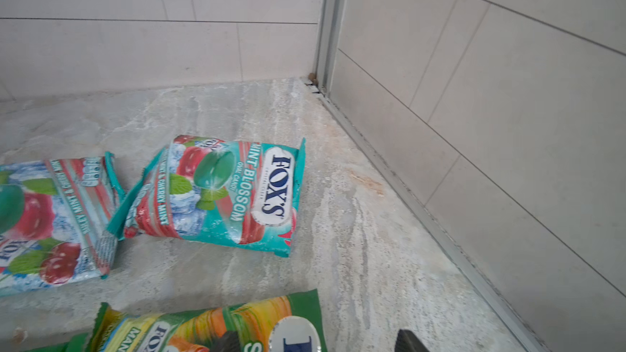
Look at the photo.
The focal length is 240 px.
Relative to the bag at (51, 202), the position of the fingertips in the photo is lower.
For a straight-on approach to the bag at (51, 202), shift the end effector 8.5 inches left and 0.0 inches up.
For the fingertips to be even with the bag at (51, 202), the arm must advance 4.8 inches.
